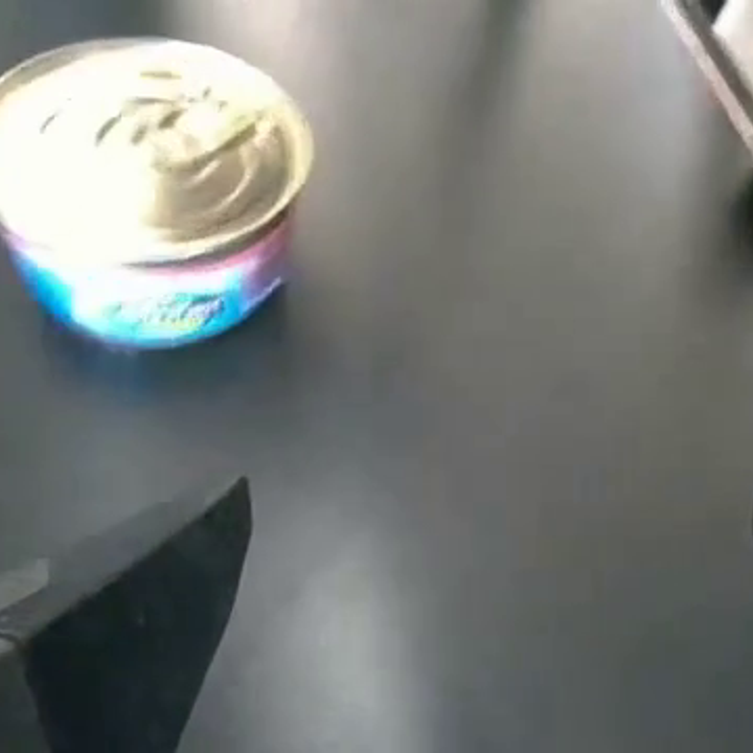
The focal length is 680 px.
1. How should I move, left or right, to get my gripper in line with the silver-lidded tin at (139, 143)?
Left.
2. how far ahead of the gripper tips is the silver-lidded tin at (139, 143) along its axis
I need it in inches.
3.9 in.
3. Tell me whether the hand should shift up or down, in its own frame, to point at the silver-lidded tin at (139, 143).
Up.
